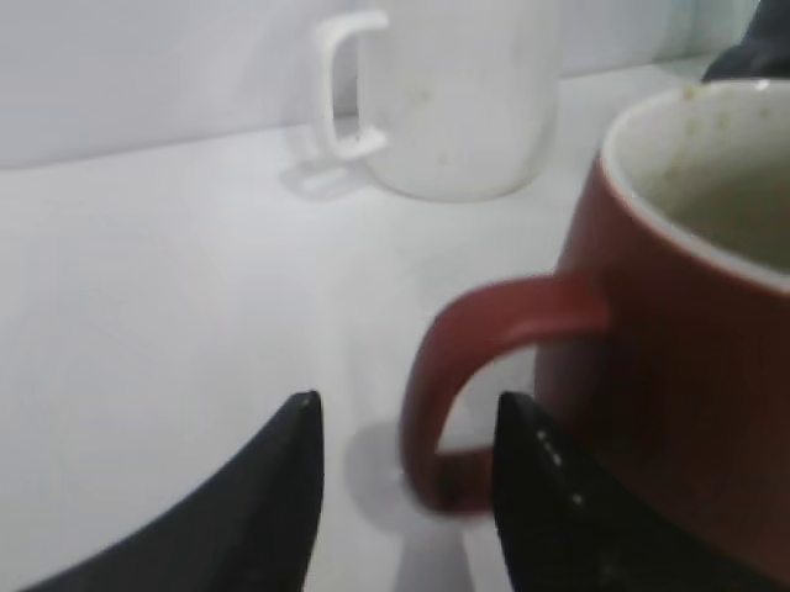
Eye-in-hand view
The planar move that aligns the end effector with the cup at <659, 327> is 0.040 m right and 0.032 m up.
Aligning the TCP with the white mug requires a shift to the right.
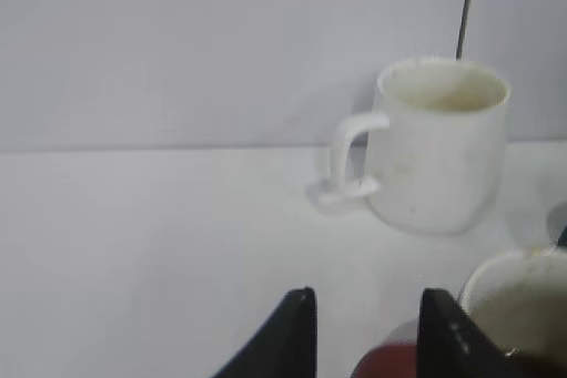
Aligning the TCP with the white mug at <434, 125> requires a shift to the right.
